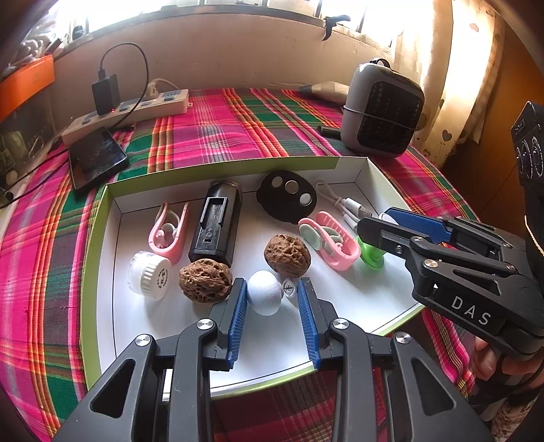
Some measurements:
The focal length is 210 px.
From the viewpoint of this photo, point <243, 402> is 85 mm away.
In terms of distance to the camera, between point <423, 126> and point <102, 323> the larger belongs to point <423, 126>.
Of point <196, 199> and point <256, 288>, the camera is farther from point <196, 199>.
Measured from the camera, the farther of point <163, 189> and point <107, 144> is point <107, 144>.
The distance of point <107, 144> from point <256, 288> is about 264 mm.
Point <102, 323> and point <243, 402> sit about 91 mm from each other.
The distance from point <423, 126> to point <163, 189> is 510 mm.
